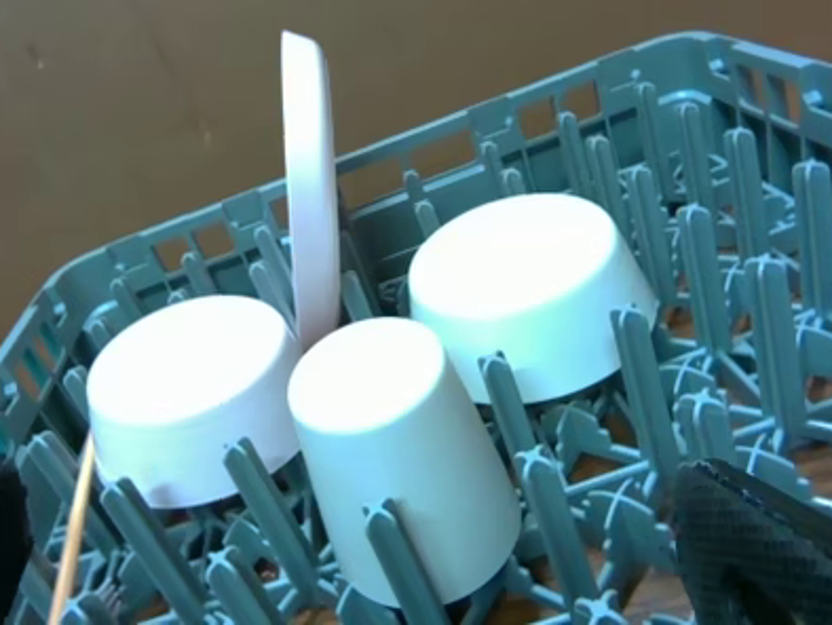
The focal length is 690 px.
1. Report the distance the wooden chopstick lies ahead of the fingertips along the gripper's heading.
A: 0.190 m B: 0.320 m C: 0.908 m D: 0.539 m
A: 0.190 m
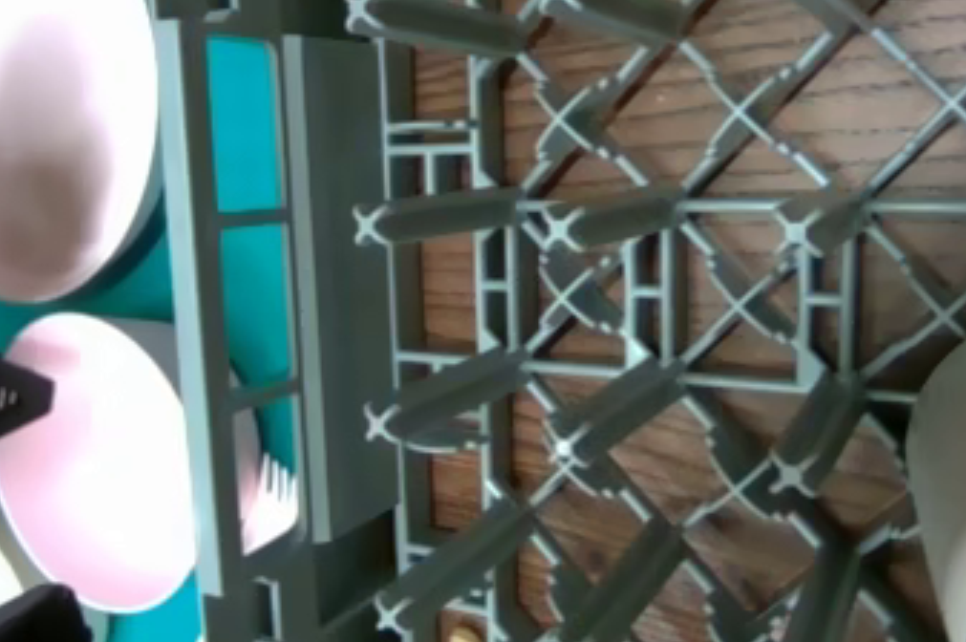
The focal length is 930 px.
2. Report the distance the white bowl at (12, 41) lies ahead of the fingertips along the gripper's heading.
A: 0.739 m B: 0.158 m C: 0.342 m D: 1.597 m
C: 0.342 m
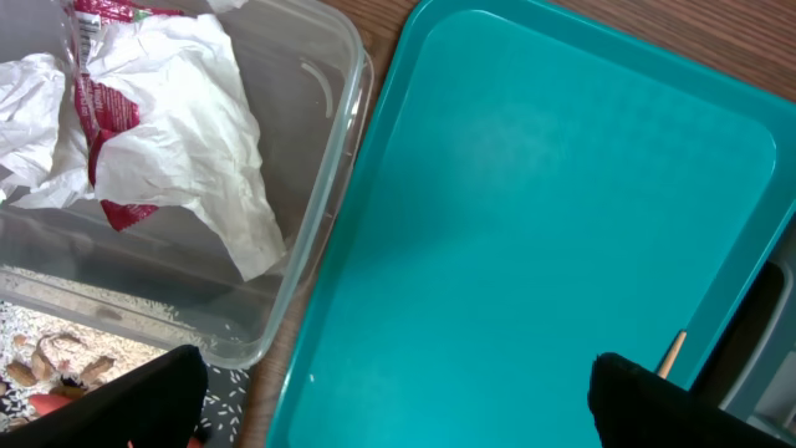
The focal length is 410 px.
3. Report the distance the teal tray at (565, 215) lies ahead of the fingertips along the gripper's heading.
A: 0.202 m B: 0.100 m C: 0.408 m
A: 0.202 m
